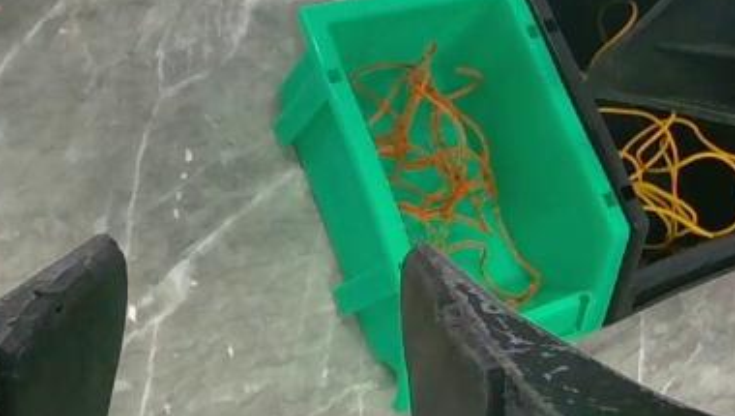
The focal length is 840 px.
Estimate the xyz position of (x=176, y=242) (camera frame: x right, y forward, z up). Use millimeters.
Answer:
(-92, 396, -16)

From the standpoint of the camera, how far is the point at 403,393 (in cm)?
40.3

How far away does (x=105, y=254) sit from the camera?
0.130m

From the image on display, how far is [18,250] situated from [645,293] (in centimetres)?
31.0

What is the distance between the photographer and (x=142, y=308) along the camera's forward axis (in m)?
0.381

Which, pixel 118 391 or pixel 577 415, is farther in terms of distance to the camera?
pixel 118 391

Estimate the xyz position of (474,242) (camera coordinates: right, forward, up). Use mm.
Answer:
(56, 454, -18)

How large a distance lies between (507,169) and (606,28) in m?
0.103

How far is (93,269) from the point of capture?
0.121m

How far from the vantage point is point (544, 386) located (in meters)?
0.086

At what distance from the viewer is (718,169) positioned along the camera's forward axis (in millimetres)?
478

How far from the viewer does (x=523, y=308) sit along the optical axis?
44.8cm

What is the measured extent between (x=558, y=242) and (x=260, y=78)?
0.174 meters

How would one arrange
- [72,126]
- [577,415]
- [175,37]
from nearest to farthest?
[577,415], [72,126], [175,37]

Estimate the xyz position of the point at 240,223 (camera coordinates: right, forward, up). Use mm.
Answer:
(-63, 411, -7)

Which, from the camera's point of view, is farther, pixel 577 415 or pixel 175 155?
pixel 175 155

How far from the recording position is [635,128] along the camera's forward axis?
1.605 feet

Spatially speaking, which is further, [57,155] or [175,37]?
[175,37]

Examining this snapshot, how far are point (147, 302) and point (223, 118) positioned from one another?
0.102m

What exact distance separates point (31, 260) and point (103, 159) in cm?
5.9

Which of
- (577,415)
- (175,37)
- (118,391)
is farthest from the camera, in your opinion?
(175,37)

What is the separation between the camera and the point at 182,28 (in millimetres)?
428

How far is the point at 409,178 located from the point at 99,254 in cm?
33.1
